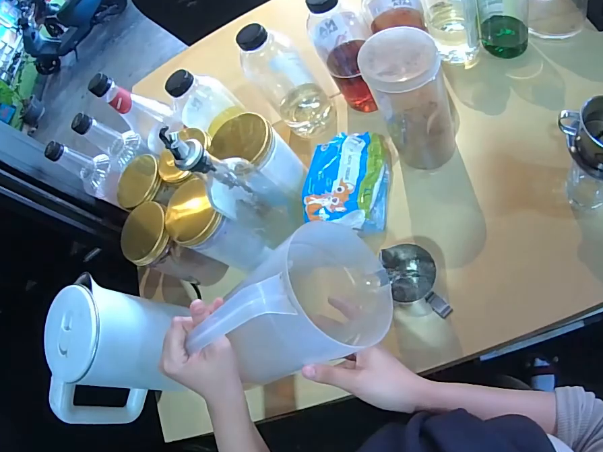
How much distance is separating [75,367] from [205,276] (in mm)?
280

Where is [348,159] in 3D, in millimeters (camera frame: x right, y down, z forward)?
(64, -93, 568)

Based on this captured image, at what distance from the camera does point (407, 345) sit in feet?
1.679

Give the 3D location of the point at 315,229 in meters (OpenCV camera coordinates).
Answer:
(0.014, 0.004, 0.421)

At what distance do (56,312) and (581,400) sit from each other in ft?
2.124

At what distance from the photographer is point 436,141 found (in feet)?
1.763

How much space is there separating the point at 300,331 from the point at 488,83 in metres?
0.507

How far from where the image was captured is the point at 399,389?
0.367 m

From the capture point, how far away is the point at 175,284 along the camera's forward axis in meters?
0.721

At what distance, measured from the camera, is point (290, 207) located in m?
0.598

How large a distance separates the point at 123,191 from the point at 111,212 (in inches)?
4.58

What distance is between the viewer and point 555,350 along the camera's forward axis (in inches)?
46.24

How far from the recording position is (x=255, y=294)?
1.077ft

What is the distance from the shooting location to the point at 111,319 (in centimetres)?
46.7

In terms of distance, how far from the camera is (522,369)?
4.016 ft

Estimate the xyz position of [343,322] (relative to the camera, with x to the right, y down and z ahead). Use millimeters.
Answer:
(46, 104, 441)

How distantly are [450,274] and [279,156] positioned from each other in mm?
273
